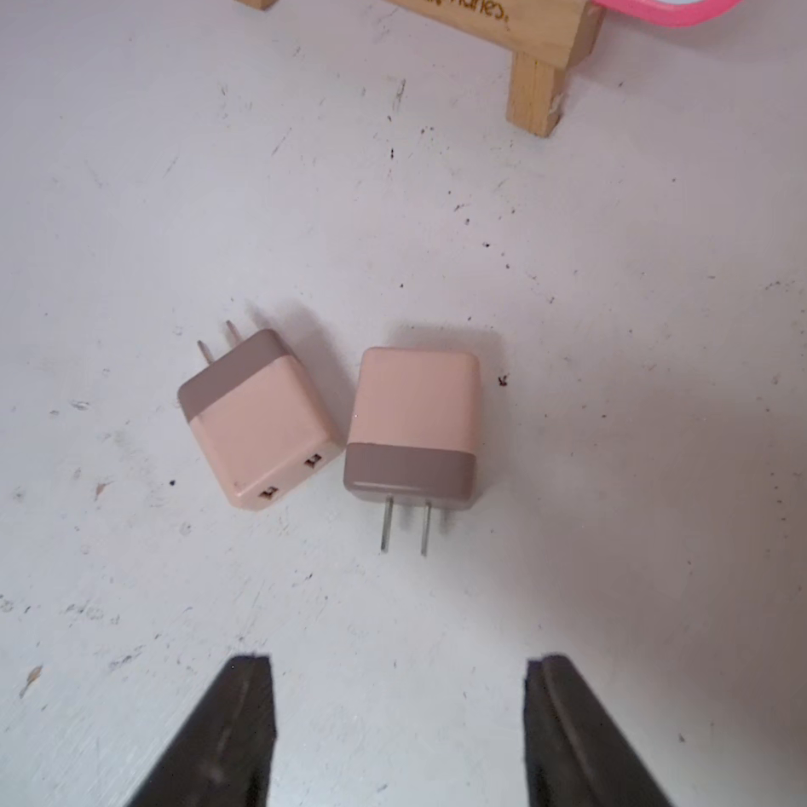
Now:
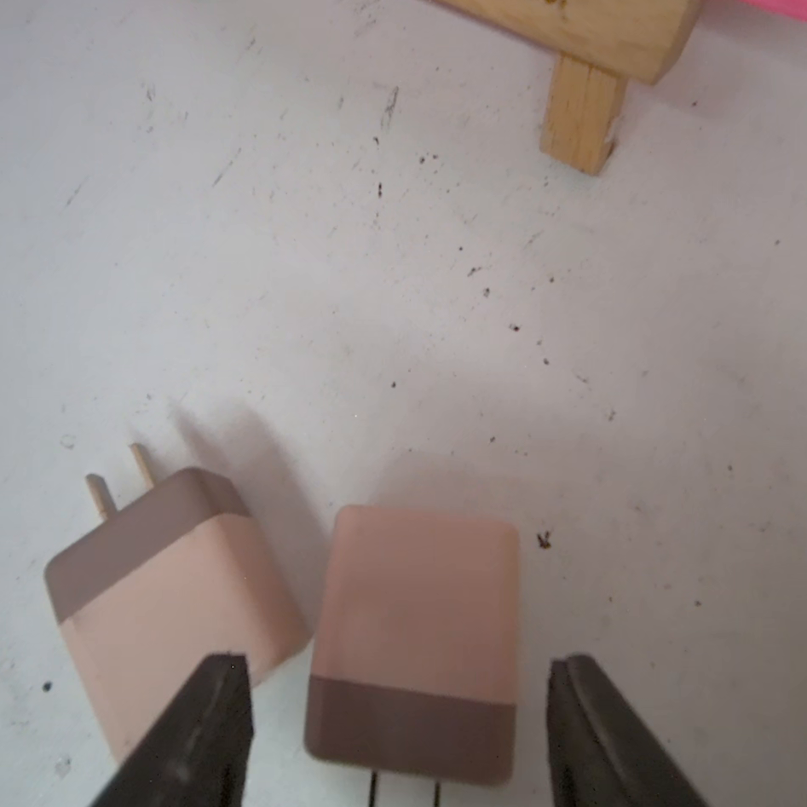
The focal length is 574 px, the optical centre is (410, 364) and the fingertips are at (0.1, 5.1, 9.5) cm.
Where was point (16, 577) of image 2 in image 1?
[148, 417]
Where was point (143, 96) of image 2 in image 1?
[218, 92]
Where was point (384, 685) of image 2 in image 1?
[394, 444]
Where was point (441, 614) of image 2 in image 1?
[429, 405]
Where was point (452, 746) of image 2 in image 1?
[437, 476]
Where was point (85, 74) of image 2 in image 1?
[175, 77]
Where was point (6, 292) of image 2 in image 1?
[127, 233]
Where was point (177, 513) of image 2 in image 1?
[259, 355]
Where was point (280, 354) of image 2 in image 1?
[322, 267]
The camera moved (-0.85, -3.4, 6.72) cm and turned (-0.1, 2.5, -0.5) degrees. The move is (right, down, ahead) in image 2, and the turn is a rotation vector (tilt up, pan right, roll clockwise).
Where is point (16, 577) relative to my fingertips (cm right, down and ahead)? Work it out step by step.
Same point in image 1: (148, 417)
Lens distortion: small
With the camera's turn undone = (148, 417) rotated by (0.1, -2.5, 0.5) degrees = (117, 415)
Shift in y = 415 − 577 = -162 px
Pixels from centre = 415 − 364 = 51 px
Depth = (focal length × move down − pixels from centre × move ahead) ÷ shift = (574 × (-3.4) − 51 × 6.72) ÷ (-162) = (-1951.6 − 342.72) ÷ (-162) = -2294.32 ÷ (-162) = 14.2 cm
Right of the camera ≈ -9.8 cm
Down from the camera ≈ 4.9 cm
From the fingertips = (right, down, depth) − fingertips = (-9.8, 4.9, 14.2) − (0.1, 5.1, 9.5) = (-9.9, -0.2, 4.7) cm
Between the fingers? no
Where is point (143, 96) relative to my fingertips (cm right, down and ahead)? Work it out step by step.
Same point in image 1: (218, 92)
Lens distortion: small
With the camera's turn undone = (218, 92) rotated by (0.1, -2.5, 0.5) degrees = (192, 85)
Shift in x = 192 − 143 = 49 px
Pixels from centre = 192 − 410 = -218 px
Depth = (focal length × move right − pixels from centre × move ahead) ÷ shift = (574 × (-0.85) − (-218) × 6.72) ÷ 49 = (-487.9 − (-1464.96)) ÷ 49 = 977.06 ÷ 49 = 19.9 cm
Right of the camera ≈ -9.2 cm
Down from the camera ≈ -8.6 cm
From the fingertips = (right, down, depth) − fingertips = (-9.2, -8.6, 19.9) − (0.1, 5.1, 9.5) = (-9.3, -13.7, 10.4) cm
Between the fingers? no
